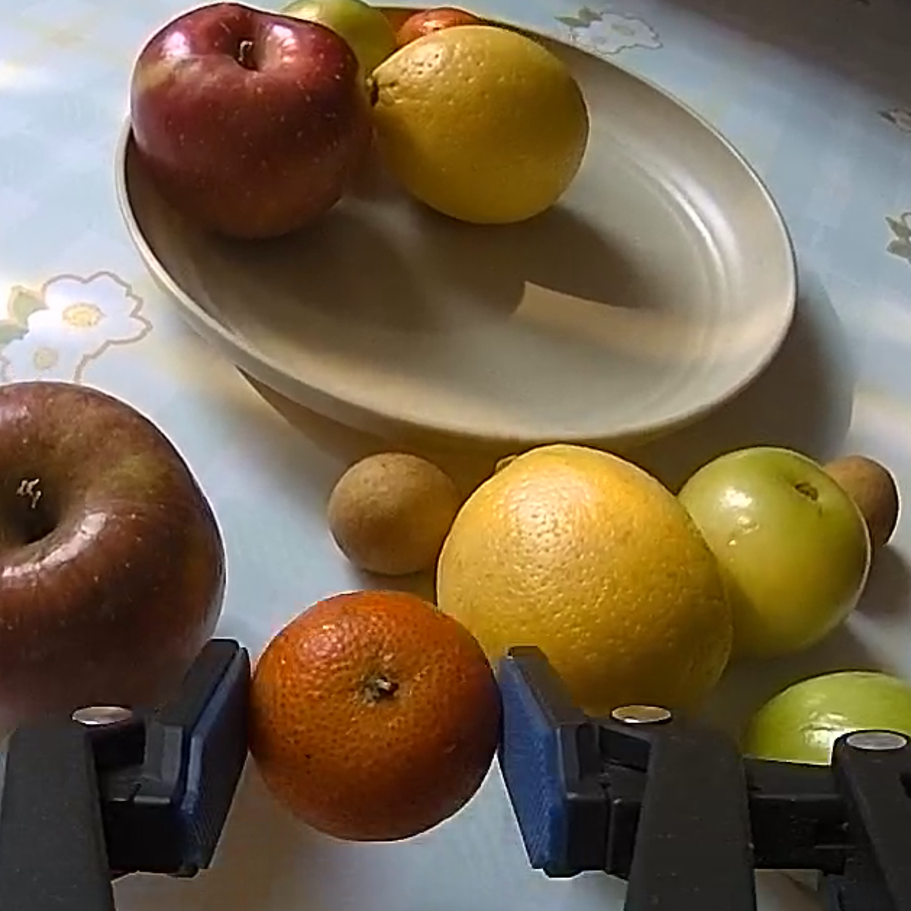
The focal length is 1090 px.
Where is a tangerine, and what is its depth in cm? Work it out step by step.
Pixel: (374, 701)
Edge pixels: (373, 591), (373, 840)
Size in the image = 840 - 591 = 249 px
Actual size ≈ 3.4 cm
Depth = focal length · actual size / size in the image = 1090 · 3.4 / 249 = 14.9 cm
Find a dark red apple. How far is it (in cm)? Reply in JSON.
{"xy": [44, 539], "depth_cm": 17.7}
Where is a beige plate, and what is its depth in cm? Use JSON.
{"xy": [607, 316], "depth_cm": 30.9}
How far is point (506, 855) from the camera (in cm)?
20.4
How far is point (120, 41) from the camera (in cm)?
38.3
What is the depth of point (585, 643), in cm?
19.1
